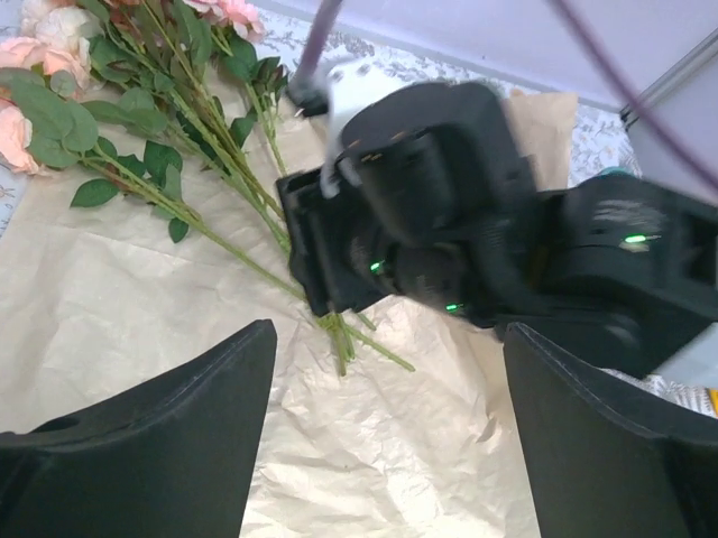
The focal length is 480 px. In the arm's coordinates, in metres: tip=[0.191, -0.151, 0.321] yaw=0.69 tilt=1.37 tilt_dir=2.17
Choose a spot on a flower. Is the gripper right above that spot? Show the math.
Flower: at (11, 133)
Spot straight below the gripper: (243, 454)
Gap right in the picture ≈ -0.227 m
Gap up in the picture ≈ 0.230 m
Picture right, in the arm's axes = (cos(yaw), sin(yaw)) = (cos(0.69), sin(0.69)) = (0.771, 0.637)
Picture up, in the arm's axes = (-sin(yaw), cos(yaw)) = (-0.637, 0.771)
Move = gap right · picture right + gap up · picture up = -0.227 · (0.771, 0.637) + 0.230 · (-0.637, 0.771) = (-0.322, 0.033) m
Target = tip + move = (0.191, -0.151) + (-0.322, 0.033) = (-0.131, -0.118) m
Length of the move = √((-0.322)² + 0.033²) = 0.324 m
Lined up (within 0.02 m)? 0.324 ≥ 0.02, so no
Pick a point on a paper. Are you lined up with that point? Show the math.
Paper: at (104, 303)
Spot straight below the gripper: (243, 454)
Gap right in the picture ≈ -0.132 m
Gap up in the picture ≈ 0.113 m
Picture right, in the arm's axes = (cos(yaw), sin(yaw)) = (cos(0.69), sin(0.69)) = (0.771, 0.637)
Picture up, in the arm's axes = (-sin(yaw), cos(yaw)) = (-0.637, 0.771)
Move = gap right · picture right + gap up · picture up = -0.132 · (0.771, 0.637) + 0.113 · (-0.637, 0.771) = (-0.174, 0.003) m
Target = tip + move = (0.191, -0.151) + (-0.174, 0.003) = (0.017, -0.148) m
Length of the move = √((-0.174)² + 0.003²) = 0.174 m
Lined up (within 0.02 m)? 0.174 ≥ 0.02, so no
